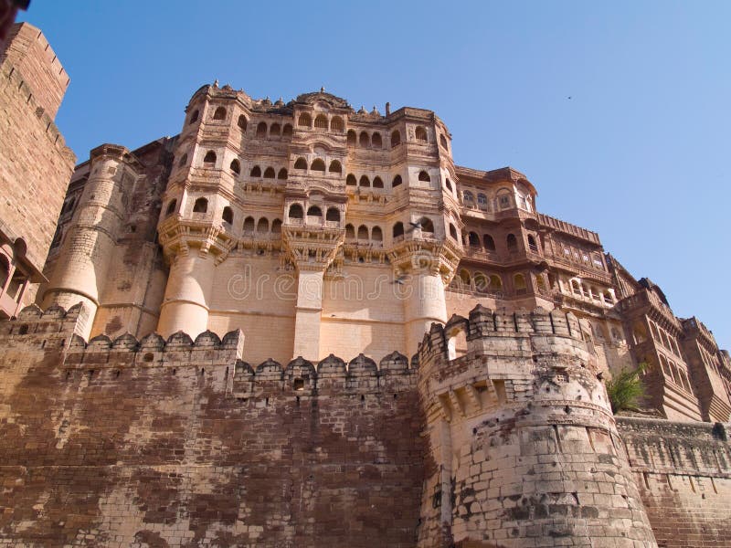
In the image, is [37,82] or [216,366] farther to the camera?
[37,82]

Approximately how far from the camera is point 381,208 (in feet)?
98.0

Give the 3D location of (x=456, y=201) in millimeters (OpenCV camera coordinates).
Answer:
(4653, -3718, 31266)

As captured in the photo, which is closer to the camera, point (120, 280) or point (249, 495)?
point (249, 495)

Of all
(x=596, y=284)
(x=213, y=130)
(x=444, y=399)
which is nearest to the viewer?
(x=444, y=399)

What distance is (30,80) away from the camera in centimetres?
2402

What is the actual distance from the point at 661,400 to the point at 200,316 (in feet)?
73.0

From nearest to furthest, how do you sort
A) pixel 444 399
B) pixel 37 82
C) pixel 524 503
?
1. pixel 524 503
2. pixel 444 399
3. pixel 37 82

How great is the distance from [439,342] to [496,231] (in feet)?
70.1

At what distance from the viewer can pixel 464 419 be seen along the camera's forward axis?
1268 cm

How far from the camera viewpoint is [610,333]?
33250 millimetres

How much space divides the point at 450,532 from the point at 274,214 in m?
19.7

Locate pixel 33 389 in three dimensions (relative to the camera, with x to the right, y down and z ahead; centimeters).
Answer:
(-813, 283, 1495)

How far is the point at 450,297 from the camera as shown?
3020 cm

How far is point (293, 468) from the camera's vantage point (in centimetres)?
1345

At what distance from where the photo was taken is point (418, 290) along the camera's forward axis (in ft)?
87.6

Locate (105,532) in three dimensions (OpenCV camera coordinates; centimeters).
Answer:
(-543, 541, 1276)

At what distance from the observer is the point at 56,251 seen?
27719 mm

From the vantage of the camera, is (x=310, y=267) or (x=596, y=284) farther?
(x=596, y=284)

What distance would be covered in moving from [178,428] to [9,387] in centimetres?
461

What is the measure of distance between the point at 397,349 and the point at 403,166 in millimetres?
9951

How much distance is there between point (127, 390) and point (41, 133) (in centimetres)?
964

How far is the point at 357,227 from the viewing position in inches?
1150
